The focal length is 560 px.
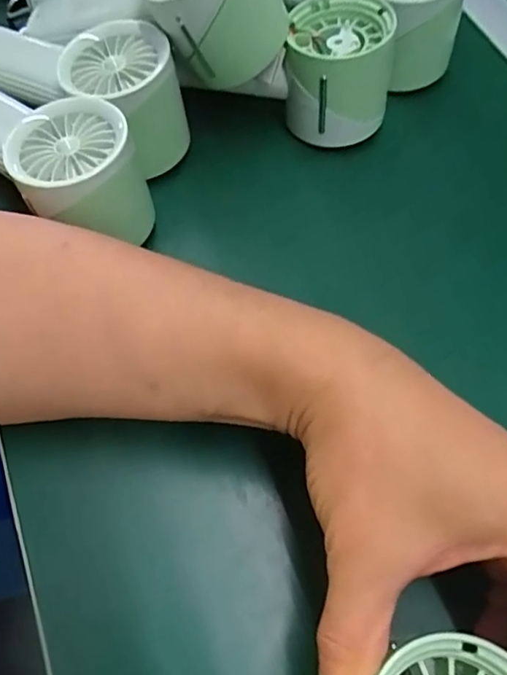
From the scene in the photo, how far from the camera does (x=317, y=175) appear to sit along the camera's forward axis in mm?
421

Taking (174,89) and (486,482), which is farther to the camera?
(174,89)

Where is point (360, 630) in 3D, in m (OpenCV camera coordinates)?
(0.034, 0.095, 0.176)

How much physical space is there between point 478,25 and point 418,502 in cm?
33.5

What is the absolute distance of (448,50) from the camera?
1.265ft

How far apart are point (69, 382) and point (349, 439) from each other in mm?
115

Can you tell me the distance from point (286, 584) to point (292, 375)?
0.338 feet

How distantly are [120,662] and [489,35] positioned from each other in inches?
16.75

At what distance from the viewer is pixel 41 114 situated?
292 millimetres

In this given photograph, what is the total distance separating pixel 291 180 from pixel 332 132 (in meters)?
0.068

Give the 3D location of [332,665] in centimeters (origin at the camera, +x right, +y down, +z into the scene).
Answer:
(2.6, 10.8, 17.8)

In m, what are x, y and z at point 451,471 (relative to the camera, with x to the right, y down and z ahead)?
(0.063, 0.043, 0.179)

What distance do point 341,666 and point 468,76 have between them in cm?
38.1

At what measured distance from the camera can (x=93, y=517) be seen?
253 millimetres

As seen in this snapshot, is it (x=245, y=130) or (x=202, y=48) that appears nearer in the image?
(x=202, y=48)

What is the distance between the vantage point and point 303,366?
201 millimetres

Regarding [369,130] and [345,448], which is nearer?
[345,448]

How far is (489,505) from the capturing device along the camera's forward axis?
0.571ft

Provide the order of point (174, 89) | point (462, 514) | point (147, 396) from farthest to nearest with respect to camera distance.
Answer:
point (174, 89) → point (147, 396) → point (462, 514)

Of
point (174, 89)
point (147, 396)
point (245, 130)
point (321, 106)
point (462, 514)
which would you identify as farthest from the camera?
point (245, 130)

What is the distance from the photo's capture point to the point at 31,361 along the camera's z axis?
219 millimetres

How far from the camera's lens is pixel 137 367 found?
21.9 cm

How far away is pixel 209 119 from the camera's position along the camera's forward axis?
0.375 meters
